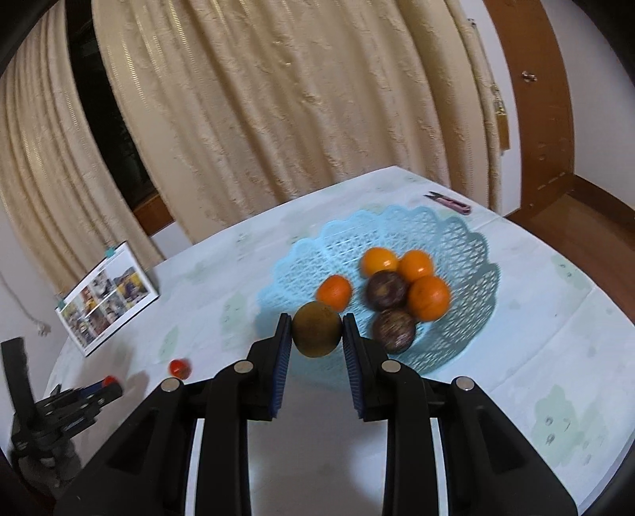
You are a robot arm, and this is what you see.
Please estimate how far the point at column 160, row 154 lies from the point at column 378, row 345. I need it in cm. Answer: 76.1
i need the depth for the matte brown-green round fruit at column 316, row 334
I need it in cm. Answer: 11.2
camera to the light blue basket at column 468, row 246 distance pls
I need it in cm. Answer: 19.6
